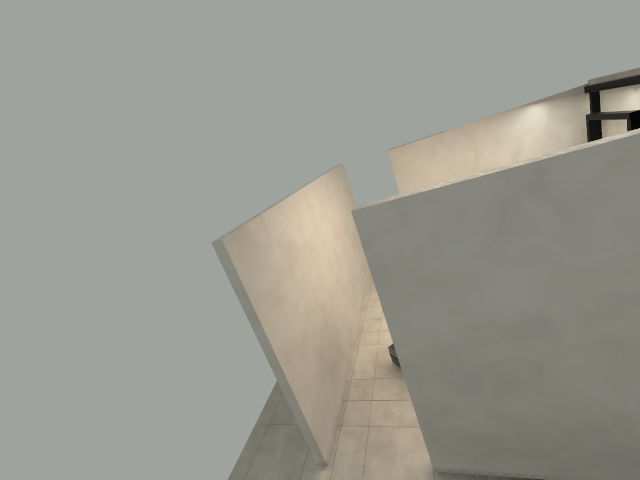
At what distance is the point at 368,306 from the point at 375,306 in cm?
13.1

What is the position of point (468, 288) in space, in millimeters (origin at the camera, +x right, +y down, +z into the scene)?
(883, 288, 1690)

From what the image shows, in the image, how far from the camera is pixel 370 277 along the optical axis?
19.400 feet

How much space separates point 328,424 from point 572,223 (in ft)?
8.809

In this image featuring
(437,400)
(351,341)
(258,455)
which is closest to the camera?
(437,400)

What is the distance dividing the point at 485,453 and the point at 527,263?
157.7 cm

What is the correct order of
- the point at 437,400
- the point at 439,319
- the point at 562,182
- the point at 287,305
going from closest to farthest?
the point at 562,182, the point at 439,319, the point at 437,400, the point at 287,305

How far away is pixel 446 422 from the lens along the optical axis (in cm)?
211.2

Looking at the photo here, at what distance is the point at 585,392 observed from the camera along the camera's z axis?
173.4 centimetres

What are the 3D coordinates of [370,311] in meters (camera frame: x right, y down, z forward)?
(0.848, 1.201, 4.771)

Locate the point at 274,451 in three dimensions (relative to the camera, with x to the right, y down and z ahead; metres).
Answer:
(-0.478, 2.222, 2.985)

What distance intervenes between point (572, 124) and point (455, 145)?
5.696 feet

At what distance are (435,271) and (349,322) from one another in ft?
8.636

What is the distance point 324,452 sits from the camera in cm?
266.6

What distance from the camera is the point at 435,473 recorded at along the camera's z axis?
232.3cm

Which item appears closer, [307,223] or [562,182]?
[562,182]

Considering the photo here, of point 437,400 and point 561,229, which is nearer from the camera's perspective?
point 561,229

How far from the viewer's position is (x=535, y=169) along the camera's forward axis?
4.531 ft

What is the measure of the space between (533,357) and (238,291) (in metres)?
1.998

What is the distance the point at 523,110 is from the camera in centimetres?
472.0

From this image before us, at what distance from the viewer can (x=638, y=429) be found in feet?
5.679

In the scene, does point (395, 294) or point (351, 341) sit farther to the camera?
point (351, 341)

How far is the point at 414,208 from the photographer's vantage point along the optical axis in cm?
160.2
